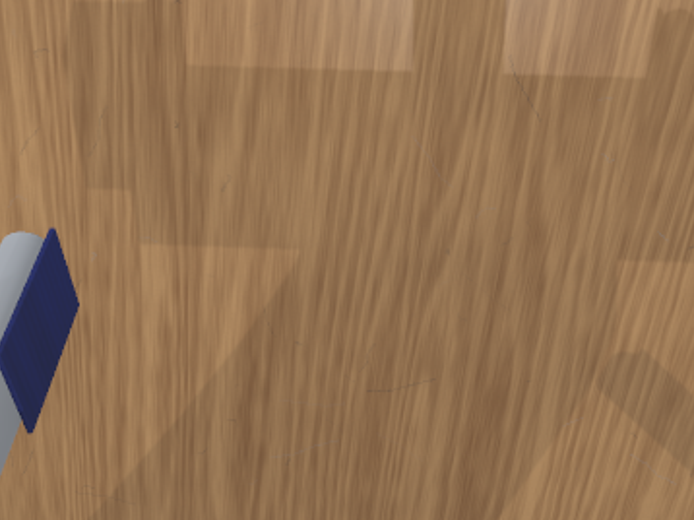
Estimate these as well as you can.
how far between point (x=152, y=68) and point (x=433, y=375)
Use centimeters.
That's roughly 10.6 cm.
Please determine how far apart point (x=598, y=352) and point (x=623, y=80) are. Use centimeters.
Approximately 7.3 cm.
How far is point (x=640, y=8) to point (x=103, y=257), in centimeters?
Somewhere around 14.4 cm.
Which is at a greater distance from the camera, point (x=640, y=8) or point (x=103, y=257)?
Point (x=103, y=257) is the farther one.
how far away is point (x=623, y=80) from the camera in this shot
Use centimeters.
Close to 20.6 cm.
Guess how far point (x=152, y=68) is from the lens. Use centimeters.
I'd say 21.7 cm.
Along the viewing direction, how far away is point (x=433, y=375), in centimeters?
24.9 cm from the camera.
